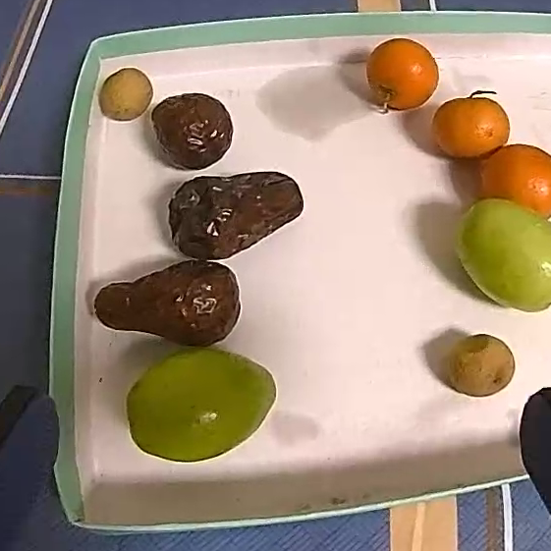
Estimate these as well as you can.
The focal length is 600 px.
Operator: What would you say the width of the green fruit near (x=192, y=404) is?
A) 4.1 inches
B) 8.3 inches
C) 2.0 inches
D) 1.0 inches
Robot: C
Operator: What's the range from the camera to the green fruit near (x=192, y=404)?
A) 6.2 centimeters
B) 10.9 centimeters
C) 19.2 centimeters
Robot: C
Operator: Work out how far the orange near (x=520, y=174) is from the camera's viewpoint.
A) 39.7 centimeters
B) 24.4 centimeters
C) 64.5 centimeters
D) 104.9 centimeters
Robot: B
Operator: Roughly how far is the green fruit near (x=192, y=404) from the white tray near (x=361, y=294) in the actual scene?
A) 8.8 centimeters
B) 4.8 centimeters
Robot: A
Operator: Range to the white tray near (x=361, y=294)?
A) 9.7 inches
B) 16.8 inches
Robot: A
